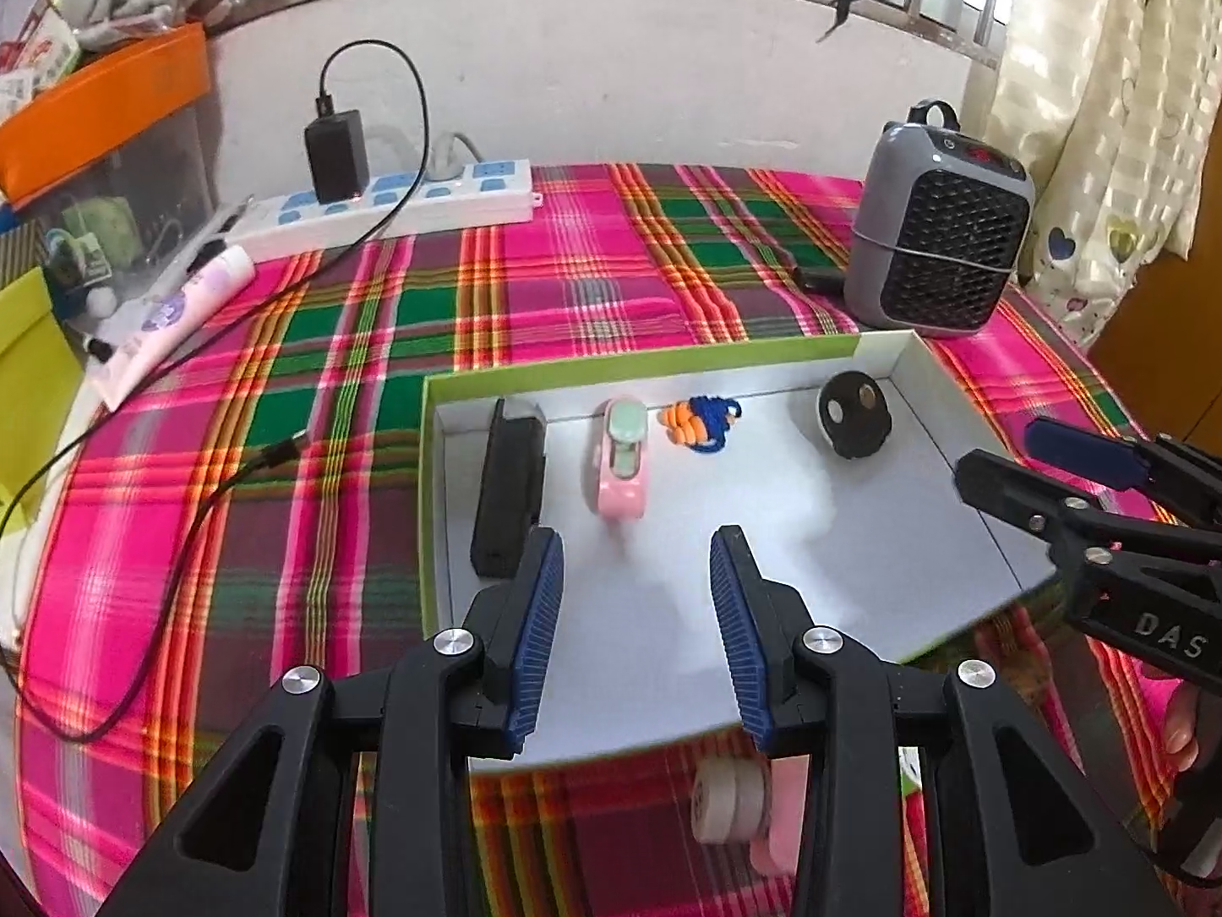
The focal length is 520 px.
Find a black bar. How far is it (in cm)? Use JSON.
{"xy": [505, 490], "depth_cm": 17.1}
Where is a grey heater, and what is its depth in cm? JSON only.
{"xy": [941, 241], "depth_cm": 24.5}
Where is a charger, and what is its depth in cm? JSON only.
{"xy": [400, 207], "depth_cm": 32.4}
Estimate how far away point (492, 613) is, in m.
0.09
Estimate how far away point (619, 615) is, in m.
0.17
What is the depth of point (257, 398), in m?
0.22
